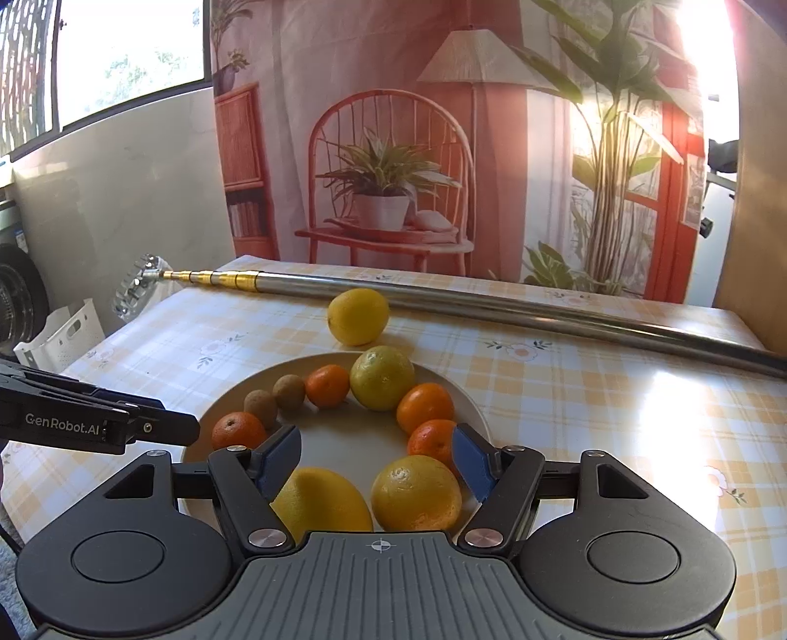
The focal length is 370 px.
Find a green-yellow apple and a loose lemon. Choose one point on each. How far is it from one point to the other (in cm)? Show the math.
Green-yellow apple: at (381, 377), depth ~ 25.1 cm
Loose lemon: at (358, 316), depth ~ 33.7 cm
Offset in the image plane ~ 5.2 cm
Depth offset = 33.7 - 25.1 = 8.6 cm
Distance = sqrt(offset in the image plane**2 + depth offset**2) = sqrt(5.2**2 + 8.6**2) = 10.0 cm
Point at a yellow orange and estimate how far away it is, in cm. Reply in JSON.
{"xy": [416, 493], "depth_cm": 16.3}
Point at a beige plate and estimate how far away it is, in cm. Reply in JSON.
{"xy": [236, 389], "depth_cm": 26.6}
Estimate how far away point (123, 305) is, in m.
0.617
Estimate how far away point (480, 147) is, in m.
0.648
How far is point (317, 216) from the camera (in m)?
0.895
